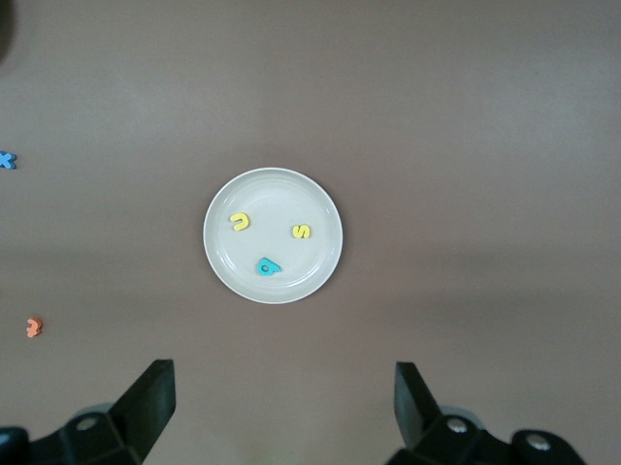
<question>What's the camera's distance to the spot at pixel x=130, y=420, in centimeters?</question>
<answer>11.4</answer>
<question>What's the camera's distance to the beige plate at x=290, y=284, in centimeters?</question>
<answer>56.4</answer>
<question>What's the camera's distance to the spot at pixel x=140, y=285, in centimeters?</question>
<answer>57.9</answer>
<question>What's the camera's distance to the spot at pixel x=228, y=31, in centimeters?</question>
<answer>50.7</answer>
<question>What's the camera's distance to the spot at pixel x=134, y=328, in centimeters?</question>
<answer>59.4</answer>
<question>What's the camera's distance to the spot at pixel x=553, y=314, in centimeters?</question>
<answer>57.1</answer>
